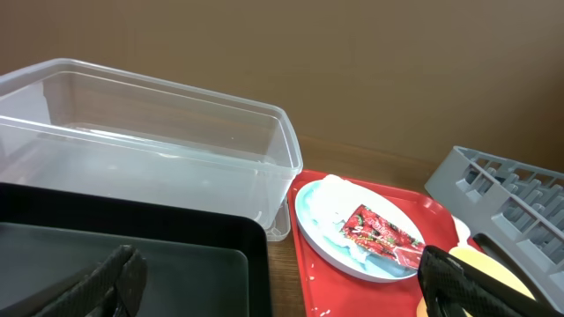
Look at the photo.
Taking the spot at (212, 206) as the reference, the spot at (350, 102) is farther away by 32.6 centimetres.
As the crow flies, the spot at (353, 94) to the spot at (212, 206) is 43.7 centimetres.
The distance from the camera to the spot at (60, 303) comes out to 6.1 centimetres.
The spot at (174, 115) appears at a camera distance of 43.3 centimetres.
Along the camera's viewing axis, the spot at (356, 85) is 61.6 centimetres out.
The distance of the spot at (356, 85) from the spot at (350, 102) is about 3.9 centimetres.
